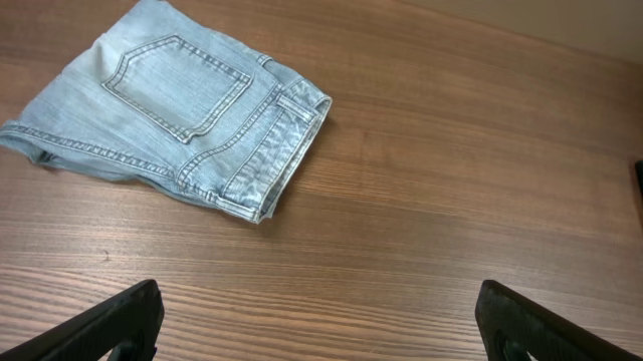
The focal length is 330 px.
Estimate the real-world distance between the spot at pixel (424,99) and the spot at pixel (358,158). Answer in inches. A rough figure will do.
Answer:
6 inches
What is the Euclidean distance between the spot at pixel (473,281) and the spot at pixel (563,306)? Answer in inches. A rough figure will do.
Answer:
5 inches
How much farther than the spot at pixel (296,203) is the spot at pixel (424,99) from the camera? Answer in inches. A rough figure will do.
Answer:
4 inches
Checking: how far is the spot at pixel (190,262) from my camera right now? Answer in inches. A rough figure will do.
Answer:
13 inches
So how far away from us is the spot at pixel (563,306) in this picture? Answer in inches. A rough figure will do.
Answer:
16 inches
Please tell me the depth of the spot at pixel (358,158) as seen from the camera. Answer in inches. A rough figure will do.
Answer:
17 inches
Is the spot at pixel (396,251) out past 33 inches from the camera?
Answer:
no
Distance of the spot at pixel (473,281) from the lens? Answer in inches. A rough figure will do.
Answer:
15 inches
